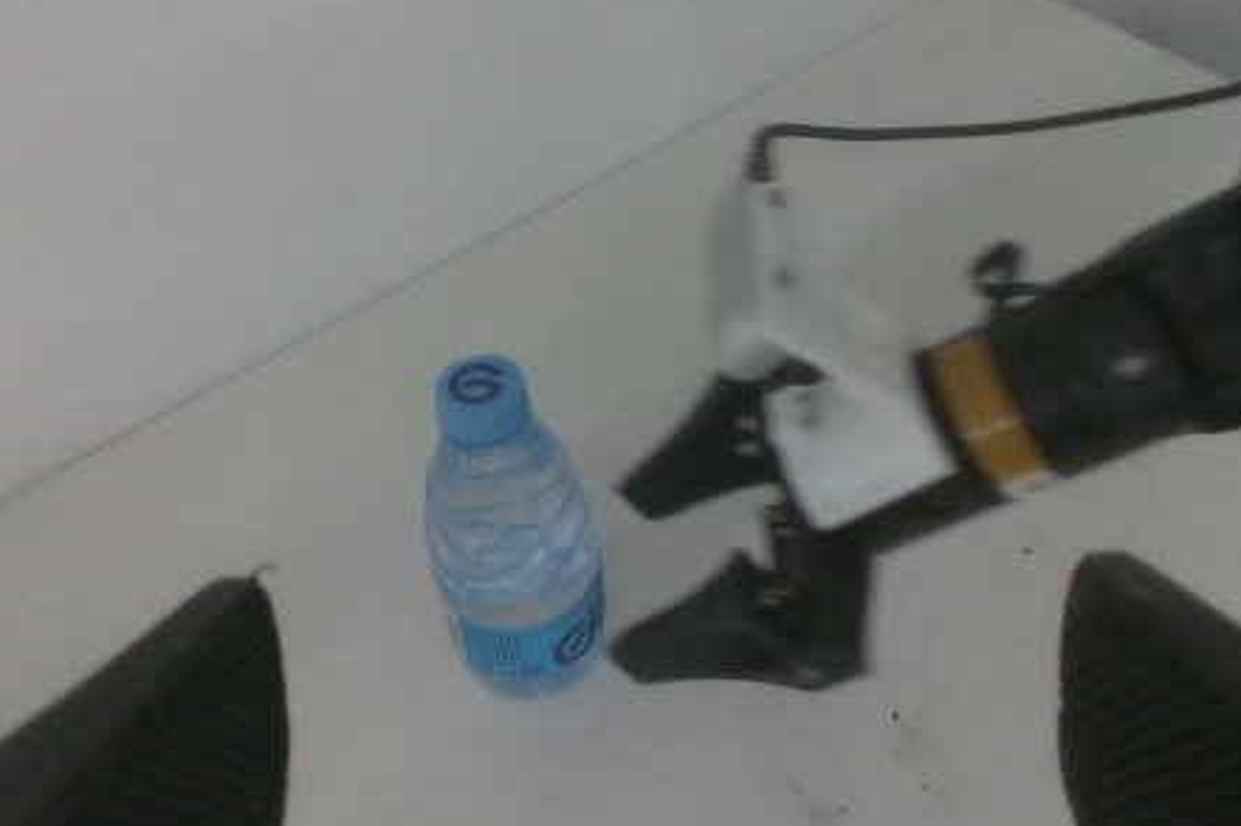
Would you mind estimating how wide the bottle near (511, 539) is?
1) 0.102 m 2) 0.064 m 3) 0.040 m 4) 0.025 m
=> 2) 0.064 m
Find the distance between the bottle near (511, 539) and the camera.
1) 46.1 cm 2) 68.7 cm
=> 1) 46.1 cm
